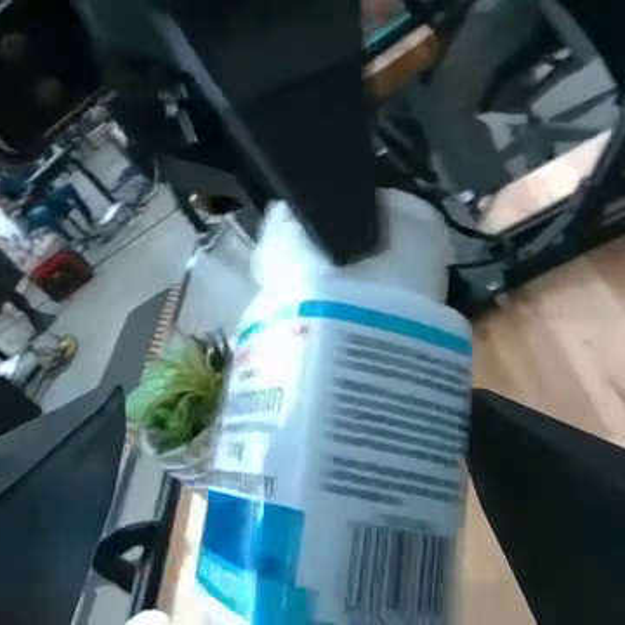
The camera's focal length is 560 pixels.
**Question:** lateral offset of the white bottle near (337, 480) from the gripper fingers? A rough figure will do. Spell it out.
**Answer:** Right by three millimetres

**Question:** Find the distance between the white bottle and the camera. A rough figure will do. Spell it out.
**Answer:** Eighty-six millimetres

